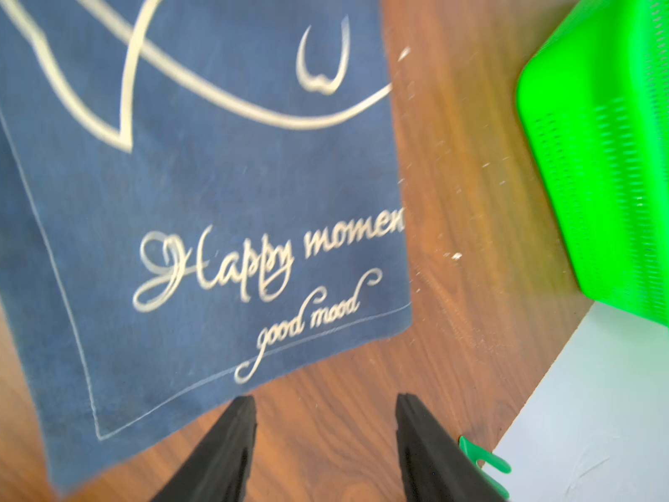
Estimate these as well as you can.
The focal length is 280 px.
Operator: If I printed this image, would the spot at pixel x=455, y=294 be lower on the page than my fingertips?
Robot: No
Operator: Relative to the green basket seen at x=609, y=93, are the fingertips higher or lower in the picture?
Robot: Lower
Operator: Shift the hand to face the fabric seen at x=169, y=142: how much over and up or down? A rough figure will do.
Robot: 70 millimetres to the left, 70 millimetres up
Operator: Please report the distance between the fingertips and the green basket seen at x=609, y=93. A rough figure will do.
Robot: Approximately 305 millimetres
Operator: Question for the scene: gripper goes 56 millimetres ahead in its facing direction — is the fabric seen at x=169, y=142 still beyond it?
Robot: Yes
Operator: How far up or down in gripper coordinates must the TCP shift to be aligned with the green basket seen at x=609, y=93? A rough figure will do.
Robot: 93 millimetres up
